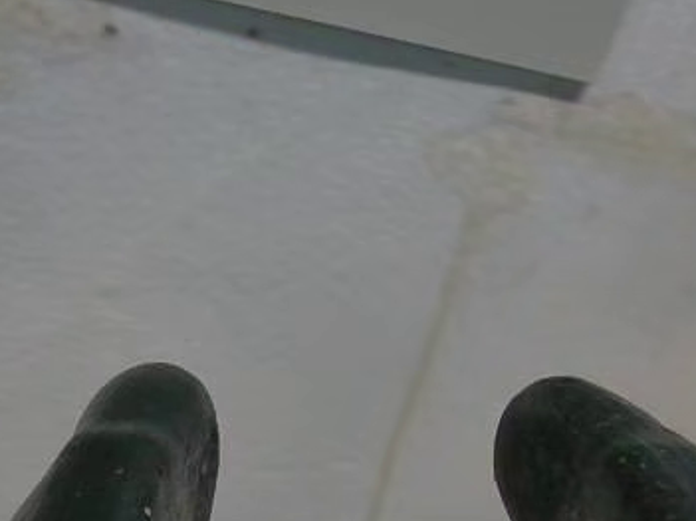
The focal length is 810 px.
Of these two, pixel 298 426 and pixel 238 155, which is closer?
pixel 238 155

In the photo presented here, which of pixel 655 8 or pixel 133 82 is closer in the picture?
pixel 133 82

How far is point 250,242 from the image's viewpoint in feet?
1.20

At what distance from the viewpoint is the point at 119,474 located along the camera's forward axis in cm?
6.9

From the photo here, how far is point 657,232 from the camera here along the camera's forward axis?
17.14 inches

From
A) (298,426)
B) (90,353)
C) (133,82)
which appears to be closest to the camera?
(133,82)

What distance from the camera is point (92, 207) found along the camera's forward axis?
0.33 m

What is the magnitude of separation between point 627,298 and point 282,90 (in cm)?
23.2

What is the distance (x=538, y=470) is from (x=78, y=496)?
5.3cm

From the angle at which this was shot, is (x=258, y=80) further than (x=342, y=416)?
No

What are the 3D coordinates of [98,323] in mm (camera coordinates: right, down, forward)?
(-113, 29, 360)

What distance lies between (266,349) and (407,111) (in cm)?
13.1

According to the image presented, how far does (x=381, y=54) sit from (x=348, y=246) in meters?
0.09

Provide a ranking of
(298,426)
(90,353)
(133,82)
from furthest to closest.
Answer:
(298,426), (90,353), (133,82)

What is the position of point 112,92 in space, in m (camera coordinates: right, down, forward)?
(-0.092, -0.065, 0.316)

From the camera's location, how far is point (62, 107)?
312mm

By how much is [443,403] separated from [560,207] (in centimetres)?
12.3

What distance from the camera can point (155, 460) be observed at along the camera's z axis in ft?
0.24

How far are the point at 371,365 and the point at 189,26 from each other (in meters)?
0.19

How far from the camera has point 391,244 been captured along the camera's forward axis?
389 mm

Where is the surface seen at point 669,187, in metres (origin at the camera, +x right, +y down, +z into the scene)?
(0.162, -0.036, 0.423)

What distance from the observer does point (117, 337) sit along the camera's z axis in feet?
1.20

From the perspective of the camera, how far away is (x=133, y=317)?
36.3 centimetres
